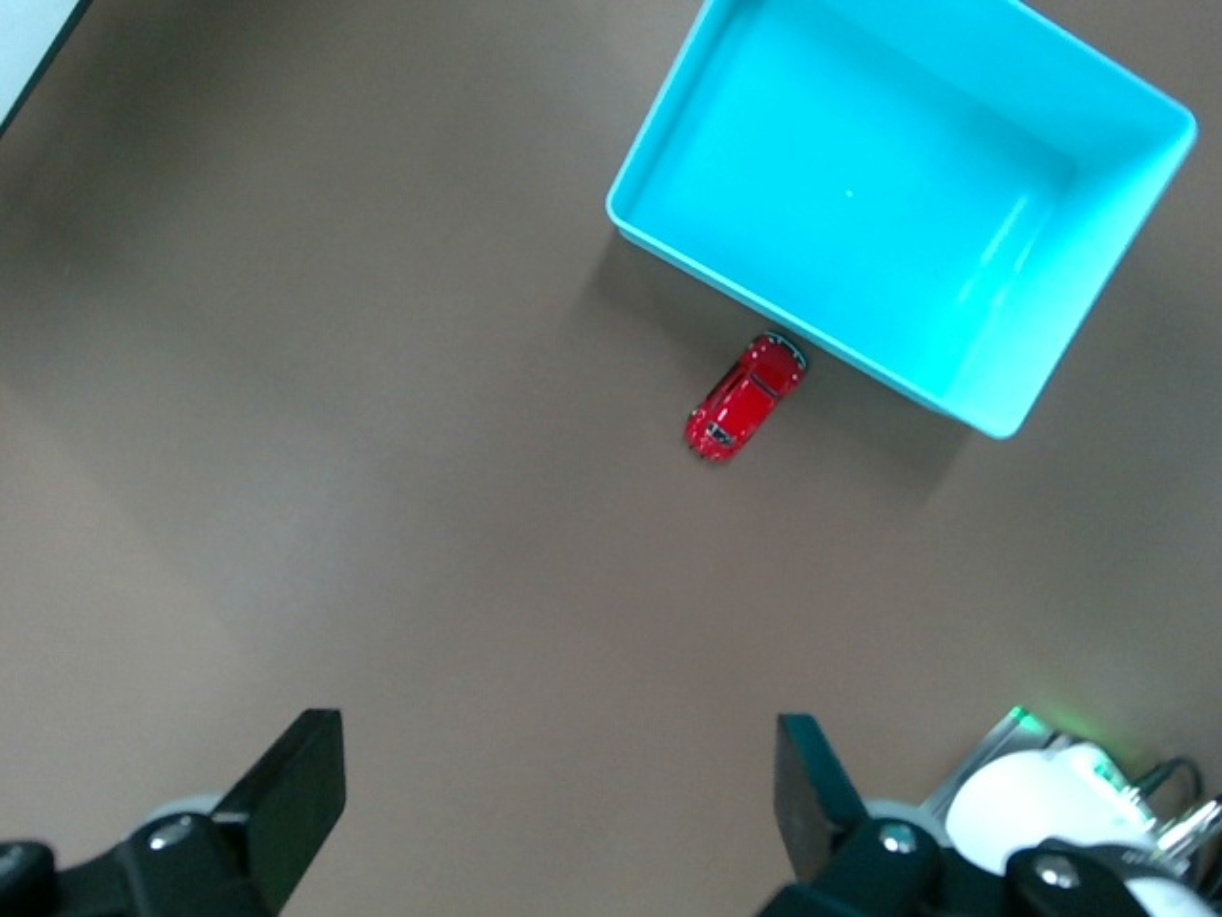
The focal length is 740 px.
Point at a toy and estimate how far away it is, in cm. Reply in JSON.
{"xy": [743, 400], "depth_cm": 53.9}
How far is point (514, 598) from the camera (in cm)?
56.2
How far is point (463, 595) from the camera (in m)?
0.559
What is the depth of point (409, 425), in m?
0.542
